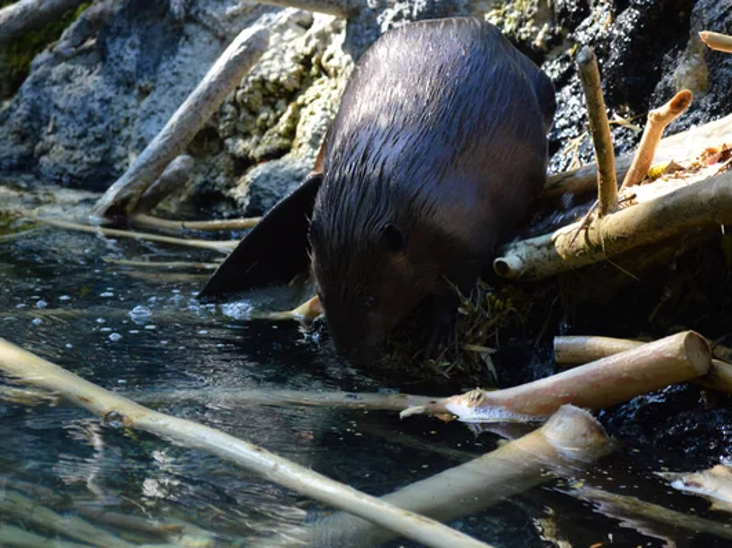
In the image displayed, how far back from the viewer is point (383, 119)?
4.19 metres

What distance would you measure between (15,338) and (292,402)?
1.30m

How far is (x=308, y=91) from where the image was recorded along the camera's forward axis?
7.61 metres

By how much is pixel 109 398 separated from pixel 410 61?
1.99 m

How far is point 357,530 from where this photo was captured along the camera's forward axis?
98.3 inches

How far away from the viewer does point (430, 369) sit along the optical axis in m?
4.06

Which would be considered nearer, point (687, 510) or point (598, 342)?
point (687, 510)

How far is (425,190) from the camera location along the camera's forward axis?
13.0ft

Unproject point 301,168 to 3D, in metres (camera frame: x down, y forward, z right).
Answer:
(-0.73, 7.19, -0.45)

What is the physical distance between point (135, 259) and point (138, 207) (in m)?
1.43

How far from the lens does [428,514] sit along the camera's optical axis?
2.61 metres

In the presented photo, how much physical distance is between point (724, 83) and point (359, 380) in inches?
96.8

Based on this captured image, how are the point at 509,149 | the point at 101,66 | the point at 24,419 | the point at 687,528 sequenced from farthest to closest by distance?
the point at 101,66 → the point at 509,149 → the point at 24,419 → the point at 687,528

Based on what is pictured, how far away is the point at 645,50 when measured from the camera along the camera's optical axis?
553 cm

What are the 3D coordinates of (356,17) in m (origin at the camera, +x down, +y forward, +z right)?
(-1.76, 7.05, -0.07)

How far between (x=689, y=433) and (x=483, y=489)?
853 mm

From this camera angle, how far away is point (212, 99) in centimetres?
740

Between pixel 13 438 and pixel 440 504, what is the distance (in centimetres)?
126

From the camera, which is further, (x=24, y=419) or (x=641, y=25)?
(x=641, y=25)

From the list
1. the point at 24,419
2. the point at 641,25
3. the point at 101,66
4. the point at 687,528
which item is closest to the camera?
the point at 687,528

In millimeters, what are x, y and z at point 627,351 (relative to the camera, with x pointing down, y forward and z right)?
(239, 3177, 804)

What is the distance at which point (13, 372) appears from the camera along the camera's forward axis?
348 centimetres

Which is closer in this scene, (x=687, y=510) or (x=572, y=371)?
(x=687, y=510)
